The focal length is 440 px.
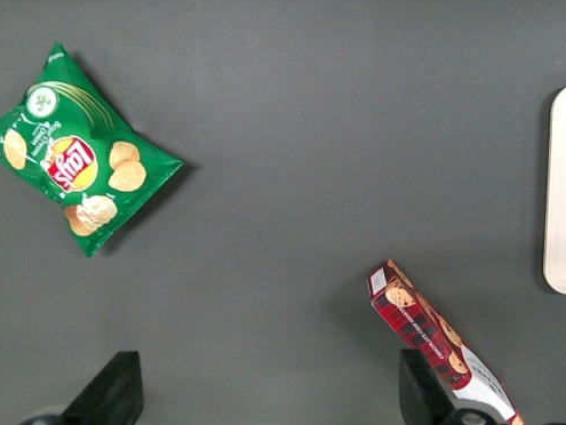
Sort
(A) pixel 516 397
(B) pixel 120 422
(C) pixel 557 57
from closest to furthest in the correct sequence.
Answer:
(B) pixel 120 422
(C) pixel 557 57
(A) pixel 516 397

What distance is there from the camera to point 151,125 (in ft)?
1.840

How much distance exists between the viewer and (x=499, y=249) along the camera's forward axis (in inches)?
22.40

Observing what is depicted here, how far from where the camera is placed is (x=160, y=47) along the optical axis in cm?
54.3

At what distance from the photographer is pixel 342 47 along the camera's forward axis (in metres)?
0.530

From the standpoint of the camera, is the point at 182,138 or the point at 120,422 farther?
the point at 182,138

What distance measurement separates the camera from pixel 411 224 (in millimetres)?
569

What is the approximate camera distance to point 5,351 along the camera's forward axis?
0.628 m

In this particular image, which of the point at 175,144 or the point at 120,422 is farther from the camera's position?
the point at 175,144

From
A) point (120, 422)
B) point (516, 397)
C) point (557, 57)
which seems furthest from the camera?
point (516, 397)

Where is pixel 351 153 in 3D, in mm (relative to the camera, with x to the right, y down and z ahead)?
(86, -74, 554)

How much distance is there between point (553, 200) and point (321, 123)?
311 mm

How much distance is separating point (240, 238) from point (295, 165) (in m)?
0.120

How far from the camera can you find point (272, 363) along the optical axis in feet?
2.007

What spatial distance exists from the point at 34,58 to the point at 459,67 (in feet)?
1.702

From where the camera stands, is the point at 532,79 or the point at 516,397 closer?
the point at 532,79

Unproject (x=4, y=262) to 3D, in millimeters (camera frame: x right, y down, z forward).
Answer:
(-373, 67, 604)

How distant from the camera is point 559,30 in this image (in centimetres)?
51.0

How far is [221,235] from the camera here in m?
0.584

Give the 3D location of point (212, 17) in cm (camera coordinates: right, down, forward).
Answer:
(-8.5, -23.5, 53.4)

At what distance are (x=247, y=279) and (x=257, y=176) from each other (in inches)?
5.43

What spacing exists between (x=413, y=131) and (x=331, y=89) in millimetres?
115

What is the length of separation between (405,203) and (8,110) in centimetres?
51.4
